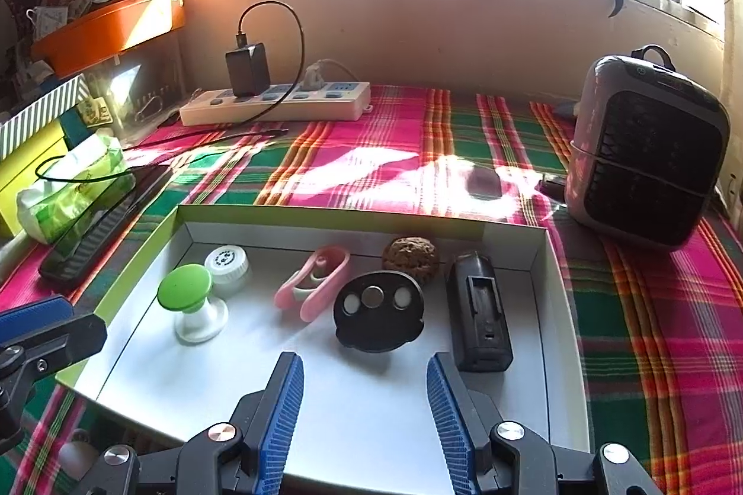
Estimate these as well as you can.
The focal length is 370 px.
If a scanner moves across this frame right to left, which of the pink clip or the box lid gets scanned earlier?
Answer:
The box lid.
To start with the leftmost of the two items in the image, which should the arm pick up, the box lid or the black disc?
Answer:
The black disc.
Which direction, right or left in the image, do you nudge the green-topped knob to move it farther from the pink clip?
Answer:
Left.
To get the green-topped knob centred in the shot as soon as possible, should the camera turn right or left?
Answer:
Left.
